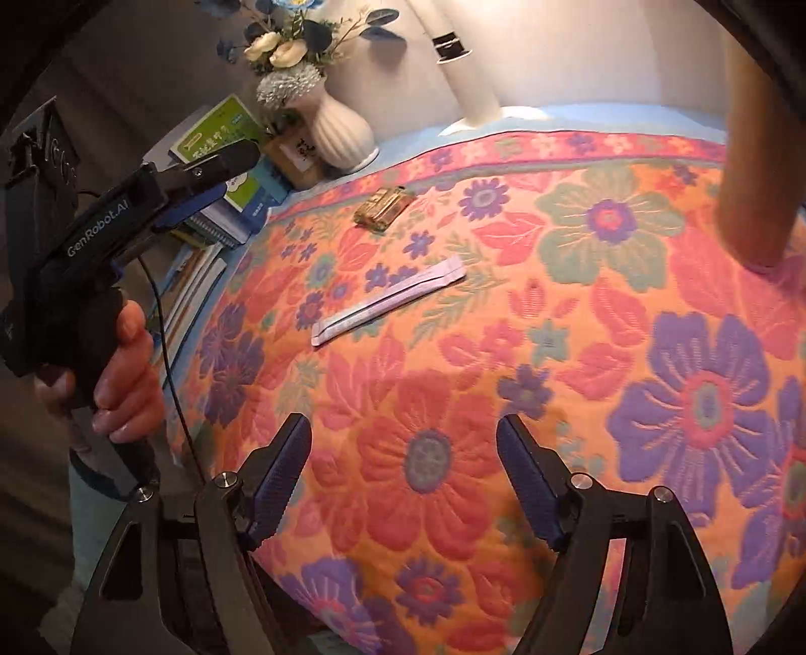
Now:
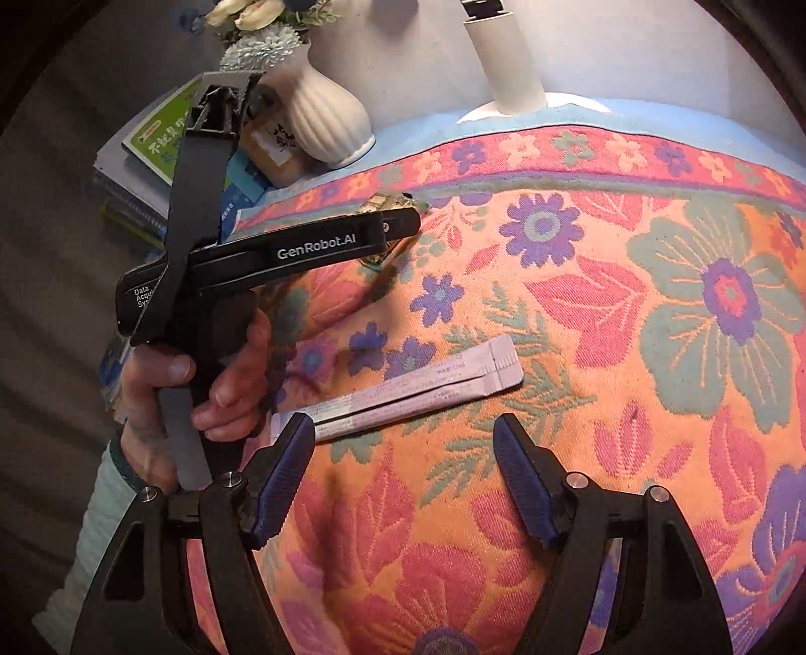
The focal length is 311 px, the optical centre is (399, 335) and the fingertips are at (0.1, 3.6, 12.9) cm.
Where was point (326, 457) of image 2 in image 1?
[351, 340]
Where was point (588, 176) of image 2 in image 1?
[516, 164]
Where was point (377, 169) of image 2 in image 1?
[380, 172]
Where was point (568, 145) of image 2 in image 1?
[504, 146]
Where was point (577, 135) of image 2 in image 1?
[511, 138]
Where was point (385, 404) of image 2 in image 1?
[387, 299]
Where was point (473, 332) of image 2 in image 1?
[439, 257]
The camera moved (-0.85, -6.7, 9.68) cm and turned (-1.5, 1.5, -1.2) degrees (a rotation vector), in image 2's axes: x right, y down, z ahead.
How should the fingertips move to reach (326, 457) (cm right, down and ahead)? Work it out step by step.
In image 1: (351, 340)
Lens distortion: too large to triangulate
Depth ~ 15.0 cm
Right of the camera ~ -3.8 cm
Down from the camera ~ 6.3 cm
Offset = (right, down, depth) - fingertips = (-3.8, 6.3, 15.0) - (0.1, 3.6, 12.9) = (-3.9, 2.7, 2.1) cm
Is that point where the fingertips would close? no
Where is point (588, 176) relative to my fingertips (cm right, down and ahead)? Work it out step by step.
In image 1: (516, 164)
Lens distortion: too large to triangulate
Depth ~ 14.5 cm
Right of the camera ~ 11.5 cm
Down from the camera ~ -9.7 cm
Offset = (right, down, depth) - fingertips = (11.5, -9.7, 14.5) - (0.1, 3.6, 12.9) = (11.4, -13.3, 1.6) cm
Is that point where the fingertips would close? no
